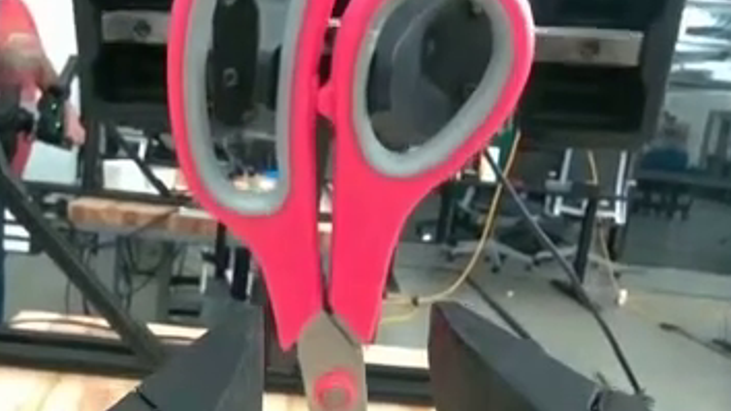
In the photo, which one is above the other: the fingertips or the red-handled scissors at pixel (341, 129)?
The red-handled scissors at pixel (341, 129)
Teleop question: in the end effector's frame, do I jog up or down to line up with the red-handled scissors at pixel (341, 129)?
Up
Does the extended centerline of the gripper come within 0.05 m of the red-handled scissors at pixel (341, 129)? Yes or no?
Yes
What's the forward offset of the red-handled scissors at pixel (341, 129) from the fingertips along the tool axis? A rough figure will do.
4 cm
